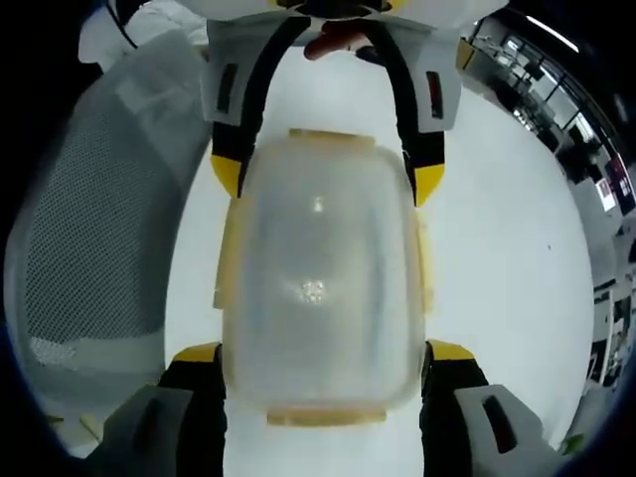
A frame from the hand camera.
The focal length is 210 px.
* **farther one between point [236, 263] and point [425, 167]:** Point [236, 263].
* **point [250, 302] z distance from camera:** 12.2 cm.
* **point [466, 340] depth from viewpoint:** 16.6 cm.
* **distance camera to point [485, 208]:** 22.4 cm.
